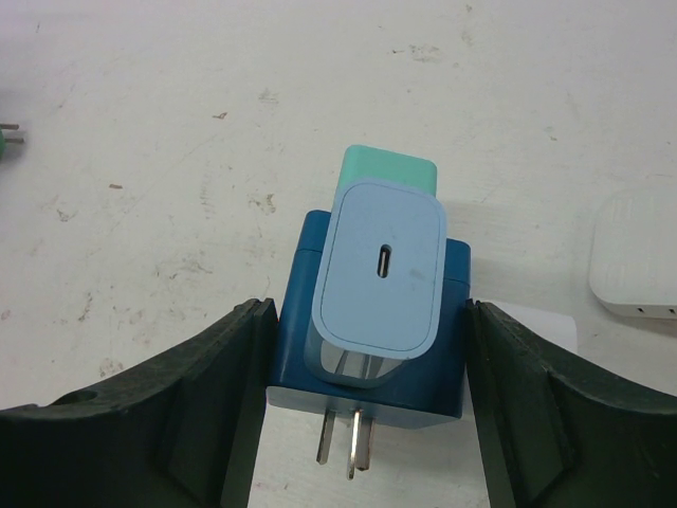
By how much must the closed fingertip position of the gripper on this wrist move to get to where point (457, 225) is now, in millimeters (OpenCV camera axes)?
(60, -34, 114)

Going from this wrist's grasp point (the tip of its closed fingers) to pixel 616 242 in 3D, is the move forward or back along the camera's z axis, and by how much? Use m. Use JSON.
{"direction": "forward", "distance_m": 0.064}

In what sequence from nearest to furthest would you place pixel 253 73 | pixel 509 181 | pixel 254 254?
1. pixel 509 181
2. pixel 254 254
3. pixel 253 73

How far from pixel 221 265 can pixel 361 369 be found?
0.20 metres

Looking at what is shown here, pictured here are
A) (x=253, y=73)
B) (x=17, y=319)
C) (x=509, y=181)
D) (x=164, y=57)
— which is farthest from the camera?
(x=164, y=57)

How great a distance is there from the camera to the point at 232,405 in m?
0.11

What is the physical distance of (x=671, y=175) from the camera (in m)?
0.24

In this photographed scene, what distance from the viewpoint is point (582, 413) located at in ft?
0.20

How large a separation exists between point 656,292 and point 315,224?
0.15m

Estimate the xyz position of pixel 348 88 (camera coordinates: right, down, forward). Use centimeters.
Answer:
(0.8, -12.1, 33.6)

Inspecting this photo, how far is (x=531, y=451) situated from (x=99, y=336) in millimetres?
278

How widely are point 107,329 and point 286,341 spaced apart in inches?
8.16

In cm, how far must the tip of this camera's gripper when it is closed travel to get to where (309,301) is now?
2.2

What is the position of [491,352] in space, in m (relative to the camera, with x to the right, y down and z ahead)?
(0.038, 0.025, 0.113)

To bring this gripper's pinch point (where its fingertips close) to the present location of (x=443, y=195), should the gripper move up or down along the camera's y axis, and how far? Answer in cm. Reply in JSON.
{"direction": "up", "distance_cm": 5.4}

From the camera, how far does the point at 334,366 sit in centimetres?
11.0

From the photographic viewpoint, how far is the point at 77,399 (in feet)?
0.25

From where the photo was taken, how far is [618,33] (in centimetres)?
29.6

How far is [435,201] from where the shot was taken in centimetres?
11.1

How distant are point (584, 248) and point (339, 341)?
0.643 ft

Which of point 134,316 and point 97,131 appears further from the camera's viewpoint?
point 97,131

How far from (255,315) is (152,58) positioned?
14.40 inches

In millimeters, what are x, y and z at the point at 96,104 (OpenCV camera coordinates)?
(-202, -126, 401)

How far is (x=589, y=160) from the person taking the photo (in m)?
0.26

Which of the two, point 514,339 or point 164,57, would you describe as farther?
point 164,57

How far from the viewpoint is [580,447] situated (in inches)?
2.46

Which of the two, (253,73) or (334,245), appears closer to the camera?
(334,245)
